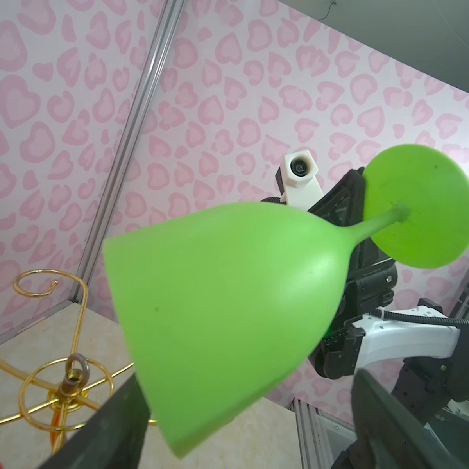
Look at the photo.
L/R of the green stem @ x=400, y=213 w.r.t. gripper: Right.
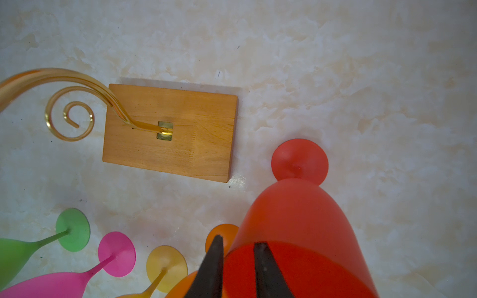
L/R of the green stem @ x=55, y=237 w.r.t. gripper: Left.
